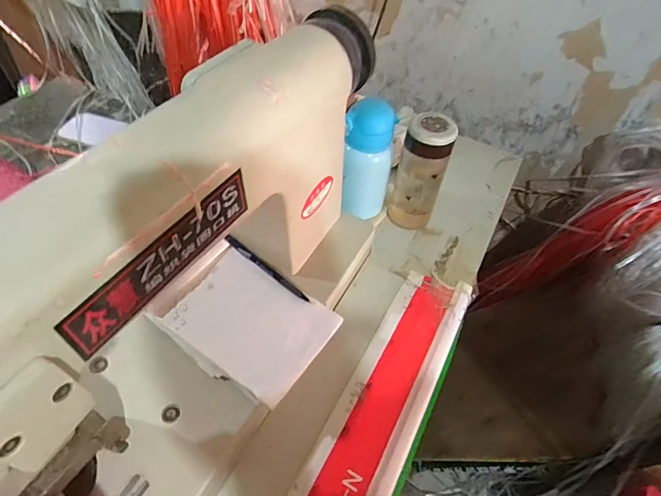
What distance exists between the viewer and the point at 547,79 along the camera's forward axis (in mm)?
769

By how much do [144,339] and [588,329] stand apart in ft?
2.276

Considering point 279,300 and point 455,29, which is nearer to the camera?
point 279,300

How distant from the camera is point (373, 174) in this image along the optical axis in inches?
23.13

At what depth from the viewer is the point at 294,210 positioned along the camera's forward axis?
441 mm

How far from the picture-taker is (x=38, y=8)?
1165 mm

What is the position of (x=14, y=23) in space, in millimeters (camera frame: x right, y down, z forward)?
(-1122, -795, 1460)

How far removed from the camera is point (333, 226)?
0.559 meters

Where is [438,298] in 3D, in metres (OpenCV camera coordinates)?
(0.147, 0.068, 0.555)

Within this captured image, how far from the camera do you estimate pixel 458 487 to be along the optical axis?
1.015 metres

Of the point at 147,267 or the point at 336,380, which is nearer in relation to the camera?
the point at 147,267

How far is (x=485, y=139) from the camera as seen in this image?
89.8 centimetres

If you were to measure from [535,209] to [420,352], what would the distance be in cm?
58.5

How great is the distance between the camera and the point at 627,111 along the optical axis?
0.737 meters

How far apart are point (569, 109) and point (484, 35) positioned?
0.210 metres

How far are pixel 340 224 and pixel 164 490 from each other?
0.359 metres

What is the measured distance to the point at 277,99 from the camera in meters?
0.347

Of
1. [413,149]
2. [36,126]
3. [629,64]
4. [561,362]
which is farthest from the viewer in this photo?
[36,126]

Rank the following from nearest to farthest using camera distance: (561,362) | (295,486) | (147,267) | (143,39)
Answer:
(147,267) → (295,486) → (561,362) → (143,39)

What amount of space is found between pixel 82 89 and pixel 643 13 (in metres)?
1.485

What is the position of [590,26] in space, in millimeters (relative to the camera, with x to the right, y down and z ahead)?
(420, -358, 665)

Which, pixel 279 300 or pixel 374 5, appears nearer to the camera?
pixel 279 300

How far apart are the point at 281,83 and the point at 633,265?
0.658 metres
